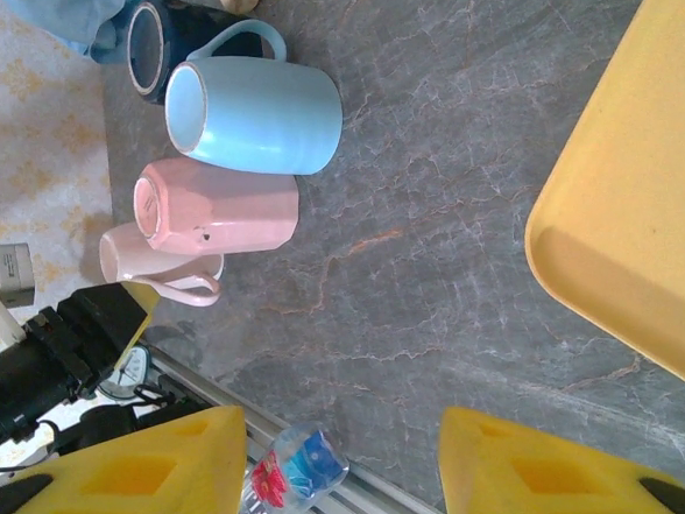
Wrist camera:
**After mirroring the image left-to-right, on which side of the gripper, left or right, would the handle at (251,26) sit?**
right

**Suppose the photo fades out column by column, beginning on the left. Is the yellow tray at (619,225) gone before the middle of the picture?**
no

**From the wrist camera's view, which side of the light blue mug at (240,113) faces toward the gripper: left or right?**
right

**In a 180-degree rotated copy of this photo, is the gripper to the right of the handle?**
no

